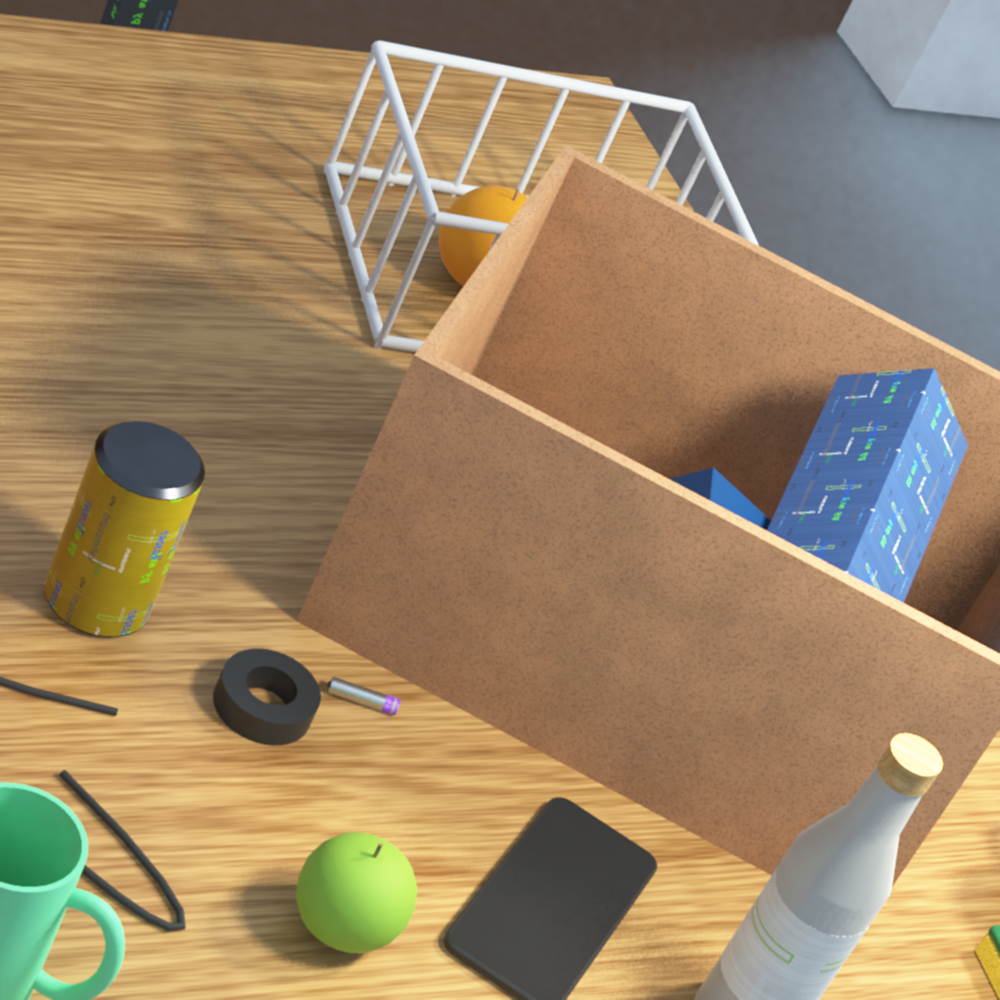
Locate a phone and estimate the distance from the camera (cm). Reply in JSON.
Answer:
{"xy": [551, 903], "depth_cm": 161.3}

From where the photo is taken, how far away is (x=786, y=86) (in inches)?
179.06

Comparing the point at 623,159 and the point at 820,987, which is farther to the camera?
the point at 623,159

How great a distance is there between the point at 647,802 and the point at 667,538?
19.6cm

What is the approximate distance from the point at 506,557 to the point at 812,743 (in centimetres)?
21.3

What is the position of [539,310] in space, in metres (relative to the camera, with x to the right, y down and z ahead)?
(0.027, -0.130, 1.900)

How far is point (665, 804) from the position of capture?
171.0 cm

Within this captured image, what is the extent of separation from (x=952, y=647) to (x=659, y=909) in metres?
0.24

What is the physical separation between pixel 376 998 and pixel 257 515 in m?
0.39

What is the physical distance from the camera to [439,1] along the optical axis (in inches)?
170.67

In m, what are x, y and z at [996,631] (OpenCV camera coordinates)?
(0.313, 0.083, 1.743)

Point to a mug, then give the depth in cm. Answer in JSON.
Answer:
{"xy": [37, 913], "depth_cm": 135.1}

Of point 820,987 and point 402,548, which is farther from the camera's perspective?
point 402,548

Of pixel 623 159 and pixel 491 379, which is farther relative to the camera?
pixel 623 159

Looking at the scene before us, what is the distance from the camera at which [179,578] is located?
1718mm

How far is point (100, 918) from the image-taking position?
4.483ft

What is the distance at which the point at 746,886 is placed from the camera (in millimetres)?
1696

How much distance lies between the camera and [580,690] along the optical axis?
5.528ft

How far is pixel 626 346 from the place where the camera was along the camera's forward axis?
1893 mm
